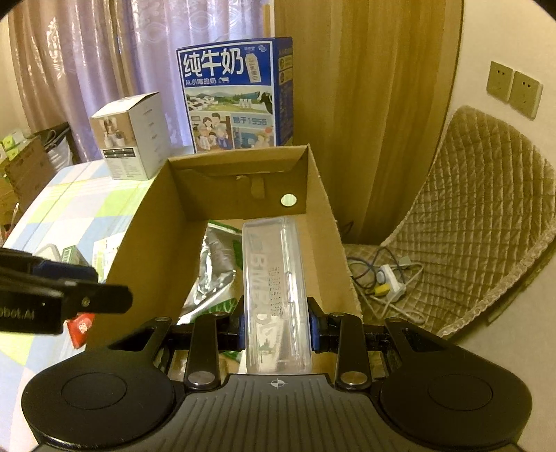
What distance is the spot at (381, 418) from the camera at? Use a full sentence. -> From the viewpoint of this photo, the spot at (381, 418) is 0.043 m away.
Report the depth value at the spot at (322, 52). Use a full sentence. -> The scene depth at the spot at (322, 52) is 0.491 m.
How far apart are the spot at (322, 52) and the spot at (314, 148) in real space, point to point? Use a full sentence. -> Between the spot at (322, 52) and the spot at (314, 148), the distance is 0.273 m.
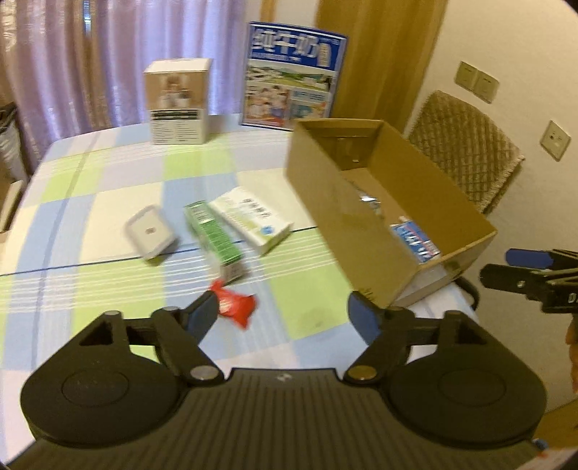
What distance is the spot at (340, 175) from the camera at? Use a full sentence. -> From the viewpoint of this photo, the spot at (340, 175) is 0.353 m away.
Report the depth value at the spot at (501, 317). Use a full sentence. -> The scene depth at the spot at (501, 317) is 0.701 m.
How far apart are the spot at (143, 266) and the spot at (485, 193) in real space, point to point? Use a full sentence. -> Between the spot at (143, 266) and the spot at (485, 193), the distance is 0.887 m.
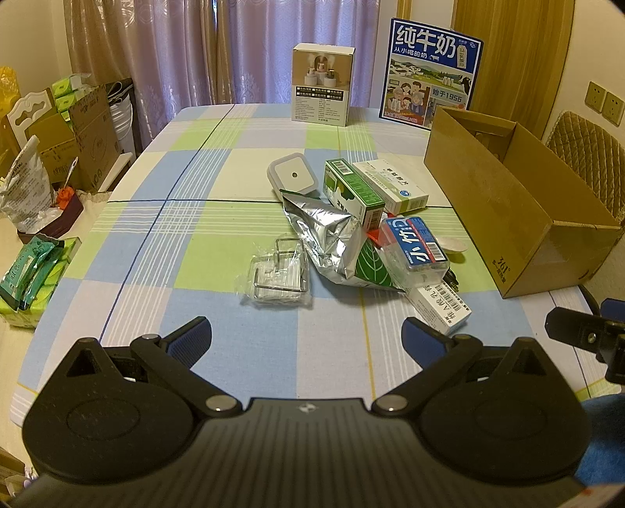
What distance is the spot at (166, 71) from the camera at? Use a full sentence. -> From the viewpoint of this photo, the spot at (166, 71) is 1.249 m away.
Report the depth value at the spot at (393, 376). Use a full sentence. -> The scene depth at the spot at (393, 376) is 0.254 m.
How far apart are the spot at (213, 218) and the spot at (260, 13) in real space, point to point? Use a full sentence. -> Between the spot at (213, 218) and the spot at (260, 13), the distance is 1.374 m.
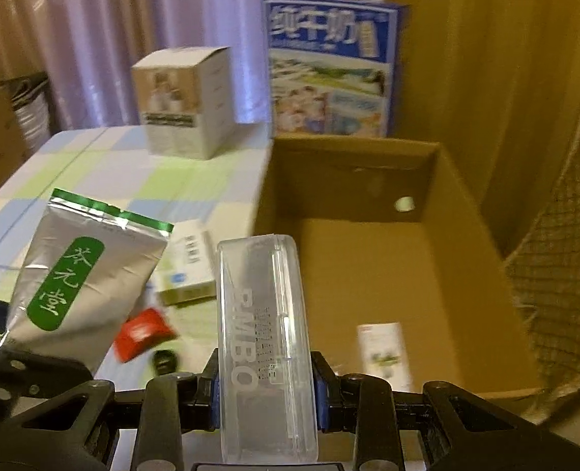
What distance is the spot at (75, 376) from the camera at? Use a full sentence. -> From the viewpoint of this photo, the spot at (75, 376) is 0.145 m away.
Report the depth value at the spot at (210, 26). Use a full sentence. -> The scene depth at the spot at (210, 26) is 1.406 m.
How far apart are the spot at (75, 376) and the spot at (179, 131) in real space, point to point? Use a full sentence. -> Between the spot at (75, 376) and the spot at (179, 131), the distance is 0.568 m.
